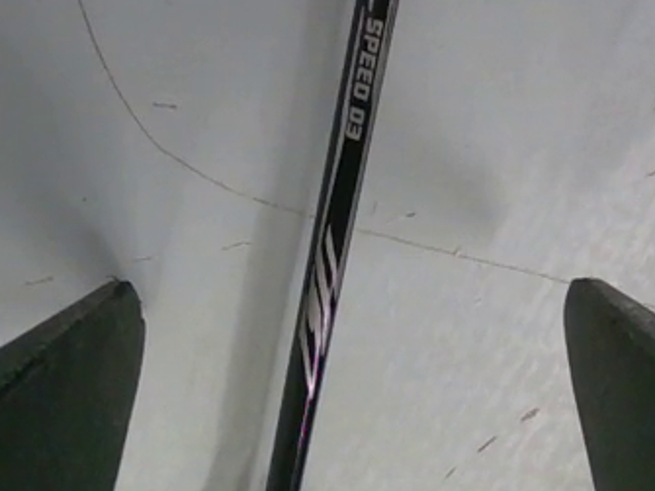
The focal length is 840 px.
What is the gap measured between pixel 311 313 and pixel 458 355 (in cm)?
3.3

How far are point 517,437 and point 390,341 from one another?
40 millimetres

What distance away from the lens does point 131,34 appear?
5.33 inches

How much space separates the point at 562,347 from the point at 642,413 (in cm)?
6.9

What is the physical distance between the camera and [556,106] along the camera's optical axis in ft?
0.499

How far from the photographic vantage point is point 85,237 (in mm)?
149

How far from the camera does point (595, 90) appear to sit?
0.152m

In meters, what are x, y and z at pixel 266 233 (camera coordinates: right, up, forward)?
(-0.011, 0.002, 0.154)

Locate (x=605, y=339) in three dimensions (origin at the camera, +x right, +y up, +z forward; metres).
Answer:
(0.041, -0.014, 0.123)

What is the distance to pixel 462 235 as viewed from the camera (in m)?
0.161

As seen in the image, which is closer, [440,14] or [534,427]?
[440,14]

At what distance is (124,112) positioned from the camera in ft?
0.461

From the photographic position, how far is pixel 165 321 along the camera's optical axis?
158mm

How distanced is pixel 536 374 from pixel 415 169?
5.5cm

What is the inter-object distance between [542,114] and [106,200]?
0.080 m

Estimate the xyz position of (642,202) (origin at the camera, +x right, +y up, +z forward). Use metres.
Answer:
(0.062, 0.009, 0.164)

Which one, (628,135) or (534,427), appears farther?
(534,427)

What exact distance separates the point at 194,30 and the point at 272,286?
49 millimetres

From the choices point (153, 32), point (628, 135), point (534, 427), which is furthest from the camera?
point (534, 427)

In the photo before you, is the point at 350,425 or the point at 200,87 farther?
the point at 350,425

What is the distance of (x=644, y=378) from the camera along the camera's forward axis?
0.106m

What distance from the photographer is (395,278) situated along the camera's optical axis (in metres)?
0.162

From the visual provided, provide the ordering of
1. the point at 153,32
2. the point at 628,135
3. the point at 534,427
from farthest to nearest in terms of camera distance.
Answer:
the point at 534,427, the point at 628,135, the point at 153,32
